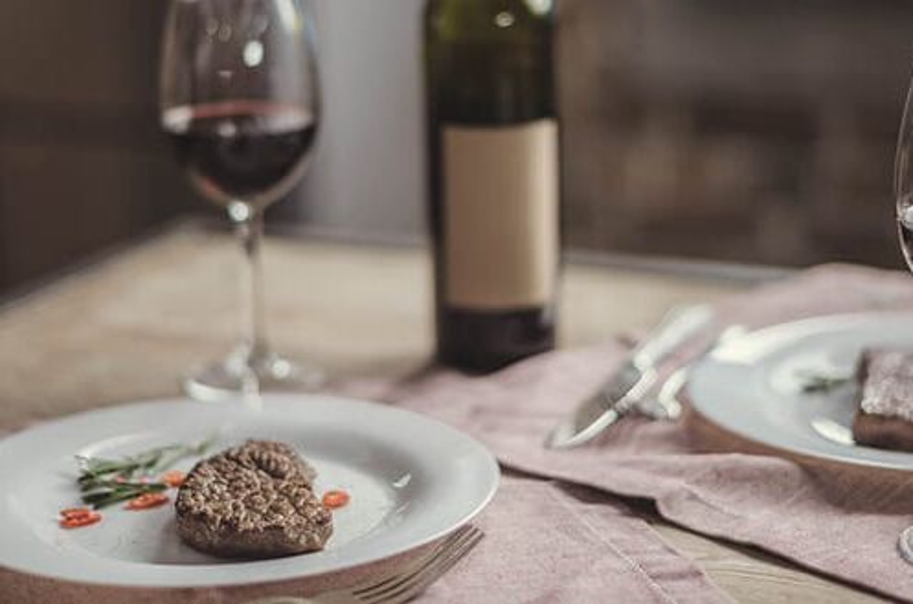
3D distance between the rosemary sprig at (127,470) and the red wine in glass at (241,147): 25 cm
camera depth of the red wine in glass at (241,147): 145 cm
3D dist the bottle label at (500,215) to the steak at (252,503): 37 cm
